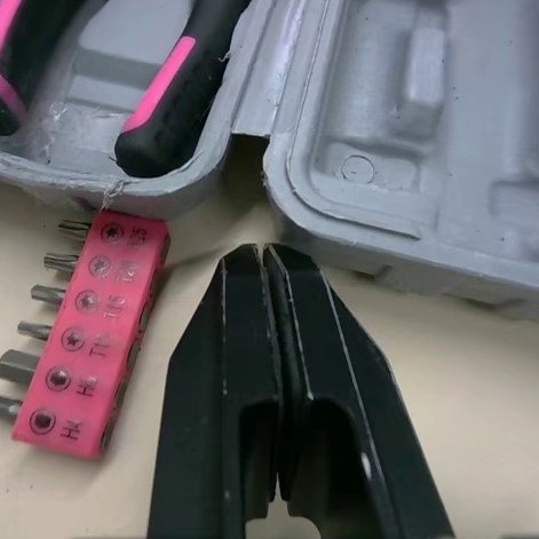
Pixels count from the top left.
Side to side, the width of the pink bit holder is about 0.7 inches.
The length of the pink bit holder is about 1.9 inches.
